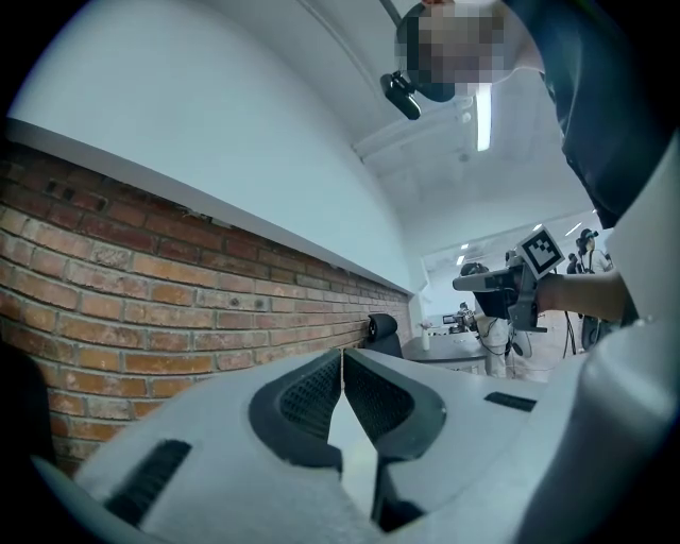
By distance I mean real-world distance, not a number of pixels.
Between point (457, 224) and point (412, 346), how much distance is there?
7.064 ft

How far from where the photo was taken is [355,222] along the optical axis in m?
1.02

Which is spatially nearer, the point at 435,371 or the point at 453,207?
the point at 435,371

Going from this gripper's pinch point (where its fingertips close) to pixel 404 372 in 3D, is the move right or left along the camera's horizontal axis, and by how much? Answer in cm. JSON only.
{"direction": "right", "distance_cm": 2.5}

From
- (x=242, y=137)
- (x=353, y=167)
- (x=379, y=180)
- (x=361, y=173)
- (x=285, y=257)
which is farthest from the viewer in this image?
(x=379, y=180)

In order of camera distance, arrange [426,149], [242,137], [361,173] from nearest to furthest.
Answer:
1. [242,137]
2. [361,173]
3. [426,149]

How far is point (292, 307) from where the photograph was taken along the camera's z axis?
62.0cm

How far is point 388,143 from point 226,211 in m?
1.81

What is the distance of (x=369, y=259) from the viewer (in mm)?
1076

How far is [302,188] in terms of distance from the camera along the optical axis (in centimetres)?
62.1

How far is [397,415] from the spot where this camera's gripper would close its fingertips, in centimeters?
5.8

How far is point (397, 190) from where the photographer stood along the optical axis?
2517mm

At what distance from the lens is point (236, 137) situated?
1.229ft

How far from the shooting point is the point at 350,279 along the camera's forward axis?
1068 millimetres

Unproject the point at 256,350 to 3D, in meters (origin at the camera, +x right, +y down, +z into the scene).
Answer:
(-0.268, 0.252, 0.449)

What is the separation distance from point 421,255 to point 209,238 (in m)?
2.89

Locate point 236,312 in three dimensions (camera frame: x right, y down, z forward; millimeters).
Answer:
(-317, 126, 431)

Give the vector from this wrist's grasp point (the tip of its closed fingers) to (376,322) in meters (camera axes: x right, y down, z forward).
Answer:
(0.223, 0.269, 0.862)

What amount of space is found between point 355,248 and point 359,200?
1.775 ft

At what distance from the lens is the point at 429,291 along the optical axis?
375.6 cm

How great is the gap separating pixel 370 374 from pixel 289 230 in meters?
0.51

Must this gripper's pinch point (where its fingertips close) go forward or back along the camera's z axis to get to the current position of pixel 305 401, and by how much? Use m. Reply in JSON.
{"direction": "back", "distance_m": 0.040}

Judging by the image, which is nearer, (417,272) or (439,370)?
(439,370)

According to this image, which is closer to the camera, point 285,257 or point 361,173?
point 285,257

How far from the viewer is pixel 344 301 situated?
95.0 centimetres

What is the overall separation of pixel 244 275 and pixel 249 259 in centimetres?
6.0

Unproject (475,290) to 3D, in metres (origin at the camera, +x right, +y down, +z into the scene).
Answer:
(0.244, 0.034, 0.237)
